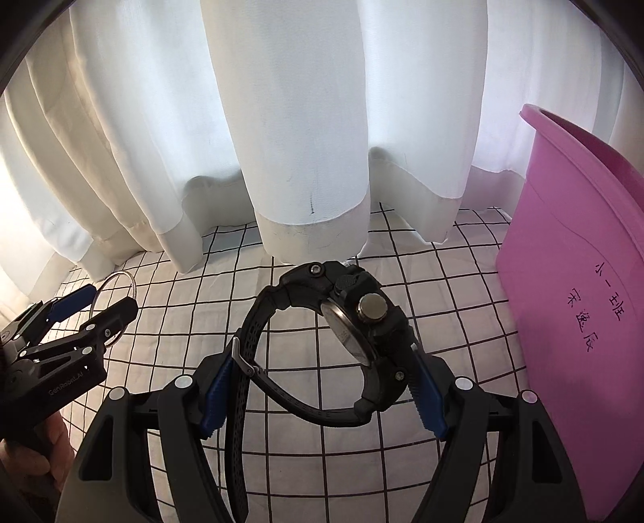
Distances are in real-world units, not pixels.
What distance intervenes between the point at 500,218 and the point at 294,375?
1.130 ft

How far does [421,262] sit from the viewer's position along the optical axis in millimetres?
265

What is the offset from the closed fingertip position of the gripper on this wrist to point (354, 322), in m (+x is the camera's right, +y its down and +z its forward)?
(0.011, -0.018, -0.037)

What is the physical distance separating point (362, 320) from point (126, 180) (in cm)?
25.8

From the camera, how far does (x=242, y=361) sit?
0.09m

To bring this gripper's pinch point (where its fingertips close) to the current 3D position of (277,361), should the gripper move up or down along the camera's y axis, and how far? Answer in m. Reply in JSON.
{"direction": "down", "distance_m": 0.044}

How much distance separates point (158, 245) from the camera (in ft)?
1.03

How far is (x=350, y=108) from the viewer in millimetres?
153

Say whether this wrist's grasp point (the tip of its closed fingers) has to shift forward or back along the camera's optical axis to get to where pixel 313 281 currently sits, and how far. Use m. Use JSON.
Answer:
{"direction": "back", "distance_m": 0.026}

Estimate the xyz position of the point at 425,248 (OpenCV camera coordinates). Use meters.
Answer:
(0.119, -0.030, 0.274)

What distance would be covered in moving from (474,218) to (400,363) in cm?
29.6

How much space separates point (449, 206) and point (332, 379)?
206mm

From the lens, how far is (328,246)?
0.24 m

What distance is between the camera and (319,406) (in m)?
0.19

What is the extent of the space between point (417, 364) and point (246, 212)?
29.9cm

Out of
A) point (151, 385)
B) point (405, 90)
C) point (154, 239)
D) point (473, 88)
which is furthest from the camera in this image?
point (154, 239)

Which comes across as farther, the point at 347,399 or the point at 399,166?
the point at 399,166

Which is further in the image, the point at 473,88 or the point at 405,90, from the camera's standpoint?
the point at 405,90

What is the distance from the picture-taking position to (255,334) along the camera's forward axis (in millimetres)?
106

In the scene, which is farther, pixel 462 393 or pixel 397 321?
pixel 397 321

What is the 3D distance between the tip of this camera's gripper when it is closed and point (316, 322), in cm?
10.9

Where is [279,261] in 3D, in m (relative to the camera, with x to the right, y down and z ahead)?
(-0.051, -0.015, 0.284)

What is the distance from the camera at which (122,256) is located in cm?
32.4

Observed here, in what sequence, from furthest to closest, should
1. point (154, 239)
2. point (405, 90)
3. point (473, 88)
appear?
point (154, 239), point (405, 90), point (473, 88)

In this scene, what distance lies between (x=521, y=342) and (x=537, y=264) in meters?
0.09

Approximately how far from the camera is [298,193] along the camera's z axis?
19.1 cm

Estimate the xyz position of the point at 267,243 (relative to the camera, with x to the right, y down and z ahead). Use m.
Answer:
(-0.061, -0.034, 0.266)
